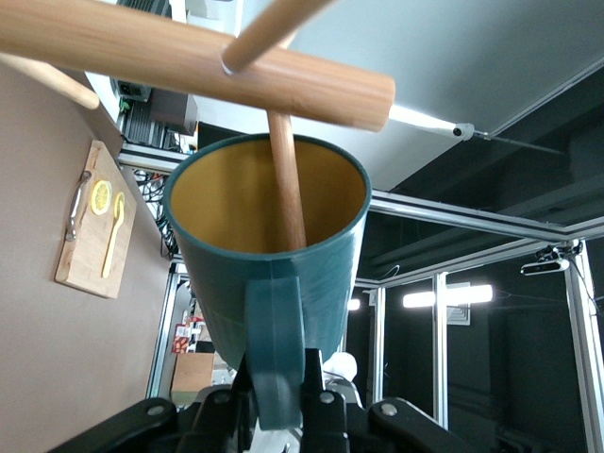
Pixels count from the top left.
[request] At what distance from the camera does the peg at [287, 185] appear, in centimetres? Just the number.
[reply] 16.6
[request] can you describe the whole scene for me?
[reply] a black gripper is holding a teal mug with a yellow inside by its handle, right by a wooden rack with round pegs. off to the left there's a wooden board on a plain brownish surface, with a lemon slice and a yellow utensil on it. a metal frame, bright lights and some clutter fill the background.
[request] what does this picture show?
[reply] a gripper holding a teal mug up against a wooden peg rack, with a wooden board and a metal frame around it.
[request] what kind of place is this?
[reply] a lab or workshop with a metal frame
